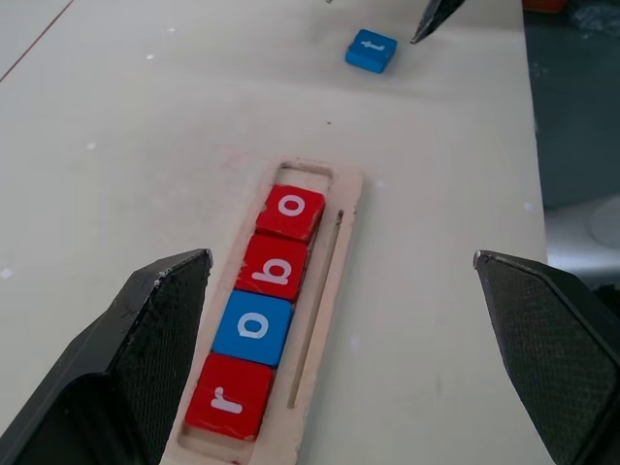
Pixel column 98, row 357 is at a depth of 5.8 cm.
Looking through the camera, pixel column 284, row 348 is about 17.9 cm away.
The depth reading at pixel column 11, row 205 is 23.0 cm.
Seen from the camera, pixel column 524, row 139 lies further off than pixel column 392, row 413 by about 7.7 cm.
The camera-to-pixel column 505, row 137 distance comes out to 24.5 cm.
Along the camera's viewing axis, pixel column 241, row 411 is 16.1 cm out.
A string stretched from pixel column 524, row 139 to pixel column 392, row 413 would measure 18.9 cm.
